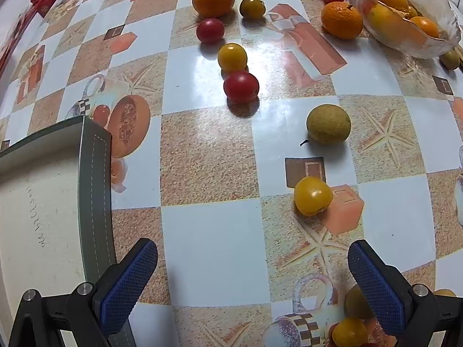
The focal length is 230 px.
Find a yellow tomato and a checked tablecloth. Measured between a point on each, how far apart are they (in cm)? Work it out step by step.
Yellow tomato: pixel (312, 195), depth ≈ 12.1 cm
Checked tablecloth: pixel (211, 236), depth ≈ 13.4 cm
Offset across the image ≈ 6.3 cm
Depth offset = 13.4 - 12.1 = 1.3 cm
Straight-line distance = √(offset across the image² + depth offset²) = √(6.3² + 1.3²) = 6.4 cm
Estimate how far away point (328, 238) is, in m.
0.131
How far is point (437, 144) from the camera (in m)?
0.141
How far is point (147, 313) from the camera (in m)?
0.123
